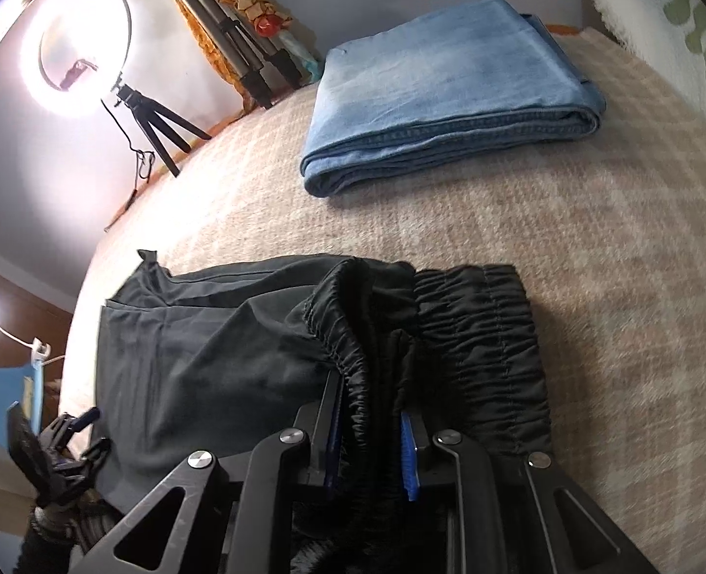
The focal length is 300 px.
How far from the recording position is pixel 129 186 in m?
0.544

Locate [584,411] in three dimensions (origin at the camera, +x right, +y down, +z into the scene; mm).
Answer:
(106, 56, 101)

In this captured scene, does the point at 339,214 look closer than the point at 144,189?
Yes

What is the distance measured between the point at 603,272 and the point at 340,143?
0.186 meters

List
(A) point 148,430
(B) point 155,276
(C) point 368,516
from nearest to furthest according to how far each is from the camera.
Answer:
(C) point 368,516, (A) point 148,430, (B) point 155,276

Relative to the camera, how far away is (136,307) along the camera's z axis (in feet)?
0.908

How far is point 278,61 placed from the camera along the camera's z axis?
0.332 metres

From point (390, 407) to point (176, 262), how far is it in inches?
11.97

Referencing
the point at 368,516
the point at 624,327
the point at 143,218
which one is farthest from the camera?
the point at 143,218

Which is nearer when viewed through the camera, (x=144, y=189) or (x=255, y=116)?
(x=255, y=116)

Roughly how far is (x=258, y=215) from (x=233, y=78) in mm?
277

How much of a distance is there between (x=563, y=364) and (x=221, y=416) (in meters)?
0.181

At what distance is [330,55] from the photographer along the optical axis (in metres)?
0.301

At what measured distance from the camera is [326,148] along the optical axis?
205 millimetres

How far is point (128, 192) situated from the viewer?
0.562 meters

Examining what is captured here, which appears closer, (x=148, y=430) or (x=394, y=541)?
(x=394, y=541)

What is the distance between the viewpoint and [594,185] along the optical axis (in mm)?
140

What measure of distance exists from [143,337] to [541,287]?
324 mm

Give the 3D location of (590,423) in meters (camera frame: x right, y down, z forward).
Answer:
(0.109, 0.062, 0.097)

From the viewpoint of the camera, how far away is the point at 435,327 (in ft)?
0.368

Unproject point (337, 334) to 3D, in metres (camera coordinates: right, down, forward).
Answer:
(-0.005, 0.016, 0.103)

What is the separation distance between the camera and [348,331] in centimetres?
10.1
